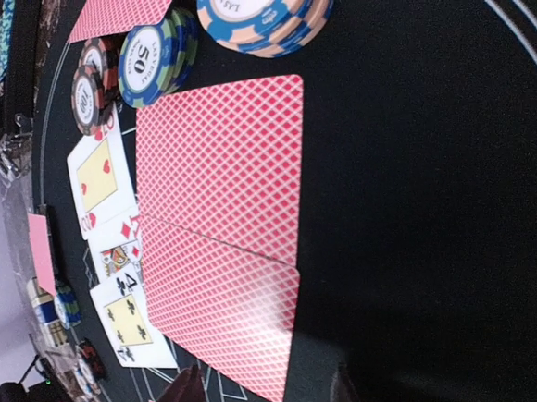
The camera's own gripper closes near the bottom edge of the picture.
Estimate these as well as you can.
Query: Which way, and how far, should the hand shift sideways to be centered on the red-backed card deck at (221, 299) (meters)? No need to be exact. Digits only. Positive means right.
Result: -0.02
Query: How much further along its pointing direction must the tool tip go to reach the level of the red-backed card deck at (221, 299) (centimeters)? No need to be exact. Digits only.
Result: 3
